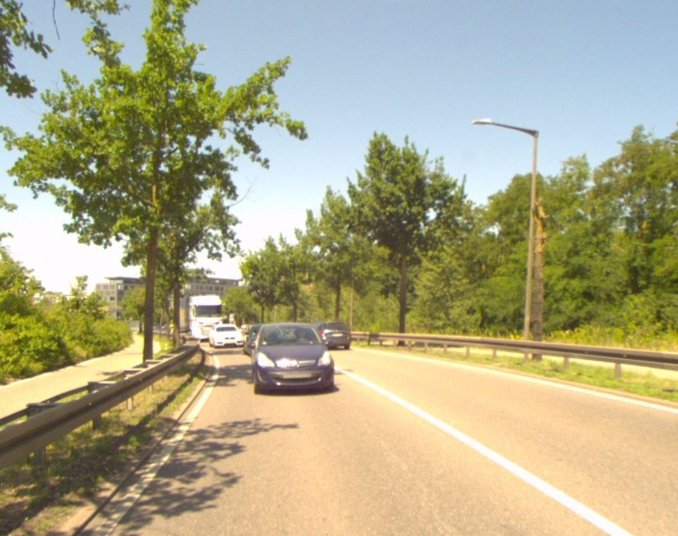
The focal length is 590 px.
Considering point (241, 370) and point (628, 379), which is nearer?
point (628, 379)

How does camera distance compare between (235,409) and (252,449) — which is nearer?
(252,449)

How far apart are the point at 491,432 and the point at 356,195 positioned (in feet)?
69.3

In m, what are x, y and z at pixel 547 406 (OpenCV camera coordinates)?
(3.61, 2.44, 10.29)

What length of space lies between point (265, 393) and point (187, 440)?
3.63 m

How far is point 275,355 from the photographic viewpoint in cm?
1211

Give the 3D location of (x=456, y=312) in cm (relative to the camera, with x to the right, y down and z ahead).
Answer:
(792, 322, 4093)

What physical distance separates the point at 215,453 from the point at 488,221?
46.7m

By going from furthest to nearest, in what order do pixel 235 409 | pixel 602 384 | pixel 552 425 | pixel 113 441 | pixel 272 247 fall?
pixel 272 247
pixel 602 384
pixel 235 409
pixel 552 425
pixel 113 441

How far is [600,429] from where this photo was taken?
8.34 meters

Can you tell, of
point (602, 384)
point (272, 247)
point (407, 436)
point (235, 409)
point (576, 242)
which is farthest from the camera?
point (272, 247)

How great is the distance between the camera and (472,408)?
1036cm

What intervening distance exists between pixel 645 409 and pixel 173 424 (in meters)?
7.64

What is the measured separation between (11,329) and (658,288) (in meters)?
28.0

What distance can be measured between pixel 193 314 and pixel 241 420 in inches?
1693

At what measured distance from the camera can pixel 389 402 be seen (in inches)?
444

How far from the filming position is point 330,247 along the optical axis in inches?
1535

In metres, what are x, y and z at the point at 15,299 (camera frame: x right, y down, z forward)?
(-9.81, 0.98, 17.41)

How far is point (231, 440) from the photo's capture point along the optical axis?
26.4 feet

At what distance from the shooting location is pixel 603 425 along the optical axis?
28.1 ft

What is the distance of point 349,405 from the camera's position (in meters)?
11.1

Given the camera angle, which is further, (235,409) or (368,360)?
(368,360)

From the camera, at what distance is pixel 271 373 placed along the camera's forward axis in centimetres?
1150
